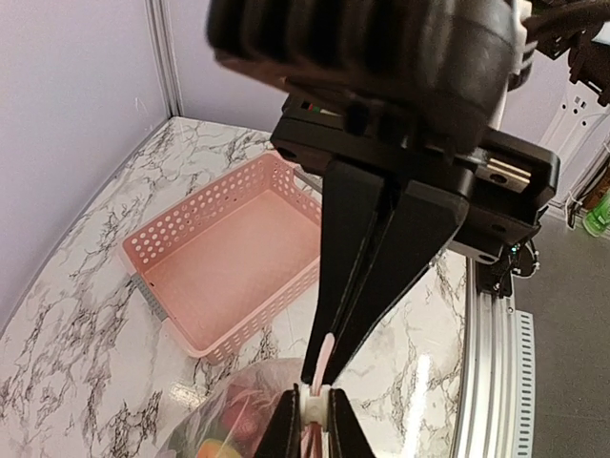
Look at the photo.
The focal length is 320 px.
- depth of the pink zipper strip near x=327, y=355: 104 mm
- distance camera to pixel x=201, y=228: 503 mm
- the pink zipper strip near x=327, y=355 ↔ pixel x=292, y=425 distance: 34 mm
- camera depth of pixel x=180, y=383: 364 mm
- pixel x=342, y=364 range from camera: 106 mm
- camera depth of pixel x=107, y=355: 370 mm
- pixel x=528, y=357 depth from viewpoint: 404 mm
